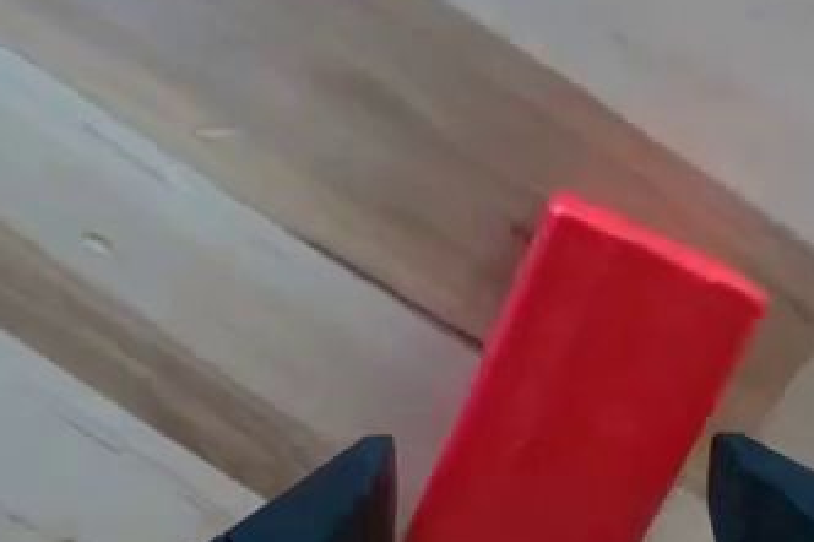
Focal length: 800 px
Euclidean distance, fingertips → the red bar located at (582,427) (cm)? 1.0 cm.
